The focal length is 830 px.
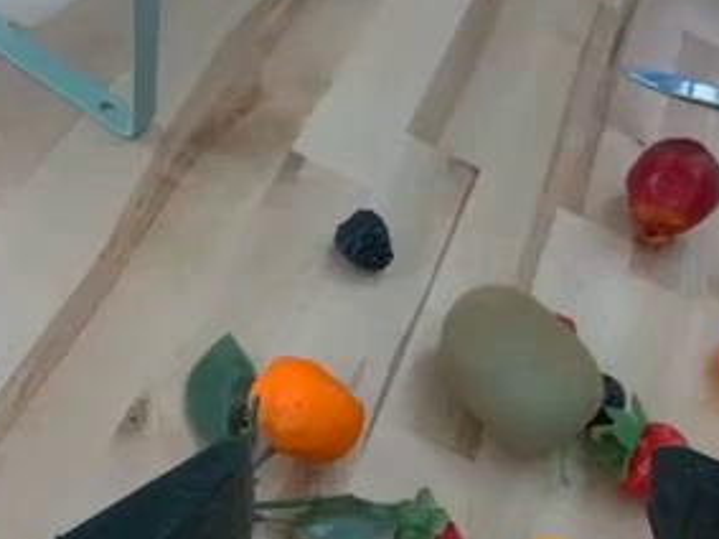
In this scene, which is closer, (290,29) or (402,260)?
(402,260)

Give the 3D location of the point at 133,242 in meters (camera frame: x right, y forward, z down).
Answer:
(-0.094, 0.347, -0.011)

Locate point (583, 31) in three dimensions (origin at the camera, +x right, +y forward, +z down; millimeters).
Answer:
(136, 506, -143)

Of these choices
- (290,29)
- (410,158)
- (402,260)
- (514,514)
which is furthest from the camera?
(290,29)

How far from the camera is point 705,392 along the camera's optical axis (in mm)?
377

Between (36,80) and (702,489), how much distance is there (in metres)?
0.363

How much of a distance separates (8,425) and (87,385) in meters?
0.031

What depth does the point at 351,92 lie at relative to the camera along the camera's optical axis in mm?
428

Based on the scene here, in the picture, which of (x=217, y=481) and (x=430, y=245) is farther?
(x=430, y=245)

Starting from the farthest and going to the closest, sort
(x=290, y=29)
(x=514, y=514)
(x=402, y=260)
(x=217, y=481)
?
1. (x=290, y=29)
2. (x=402, y=260)
3. (x=514, y=514)
4. (x=217, y=481)

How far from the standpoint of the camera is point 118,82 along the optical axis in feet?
1.292

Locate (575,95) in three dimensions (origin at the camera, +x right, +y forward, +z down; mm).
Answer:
(123, 472, -98)

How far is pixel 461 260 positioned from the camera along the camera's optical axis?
0.385 meters

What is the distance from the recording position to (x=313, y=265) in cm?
36.3

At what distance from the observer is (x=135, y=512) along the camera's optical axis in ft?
0.270

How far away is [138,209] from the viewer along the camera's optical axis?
14.04 inches

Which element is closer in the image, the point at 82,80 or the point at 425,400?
the point at 425,400

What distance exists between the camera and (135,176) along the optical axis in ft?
1.203

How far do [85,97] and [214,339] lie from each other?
0.135m

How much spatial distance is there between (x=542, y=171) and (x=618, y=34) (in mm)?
141

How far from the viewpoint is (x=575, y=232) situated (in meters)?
0.414

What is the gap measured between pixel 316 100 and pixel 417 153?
0.057m
